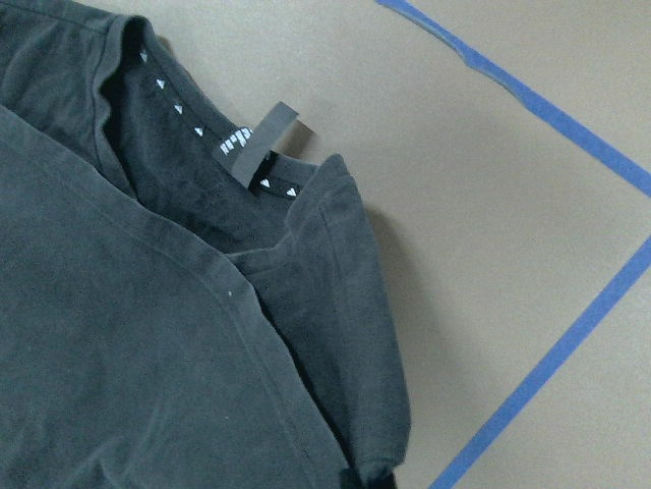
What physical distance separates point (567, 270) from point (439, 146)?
100 millimetres

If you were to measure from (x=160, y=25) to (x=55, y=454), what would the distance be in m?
0.292

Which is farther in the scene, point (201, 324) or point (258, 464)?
point (201, 324)

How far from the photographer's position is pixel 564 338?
0.868 ft

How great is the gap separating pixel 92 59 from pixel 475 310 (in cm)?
28.8

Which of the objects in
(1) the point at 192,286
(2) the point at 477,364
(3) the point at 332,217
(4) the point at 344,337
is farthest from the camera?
(1) the point at 192,286

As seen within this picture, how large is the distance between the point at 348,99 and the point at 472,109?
0.073m

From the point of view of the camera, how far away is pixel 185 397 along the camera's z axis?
28.9 cm

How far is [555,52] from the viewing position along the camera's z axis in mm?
261

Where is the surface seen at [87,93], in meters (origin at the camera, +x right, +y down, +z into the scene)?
(-0.157, -0.098, 0.309)

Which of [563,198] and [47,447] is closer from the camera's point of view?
[563,198]

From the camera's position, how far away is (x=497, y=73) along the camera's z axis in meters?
0.267

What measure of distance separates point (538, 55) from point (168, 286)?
0.261 metres

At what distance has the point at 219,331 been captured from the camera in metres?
0.288

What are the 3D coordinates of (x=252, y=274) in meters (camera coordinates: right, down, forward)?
(-0.045, 0.019, 0.289)

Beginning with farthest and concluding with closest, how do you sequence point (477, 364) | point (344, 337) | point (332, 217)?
point (477, 364)
point (332, 217)
point (344, 337)

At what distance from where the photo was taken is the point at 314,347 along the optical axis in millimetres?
269

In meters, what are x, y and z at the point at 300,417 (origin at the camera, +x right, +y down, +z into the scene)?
(-0.015, 0.097, 0.261)

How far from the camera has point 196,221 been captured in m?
0.298

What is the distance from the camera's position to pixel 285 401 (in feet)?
0.869

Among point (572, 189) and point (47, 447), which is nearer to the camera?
point (572, 189)

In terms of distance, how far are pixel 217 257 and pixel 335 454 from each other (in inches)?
5.26

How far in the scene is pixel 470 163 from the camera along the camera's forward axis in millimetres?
272
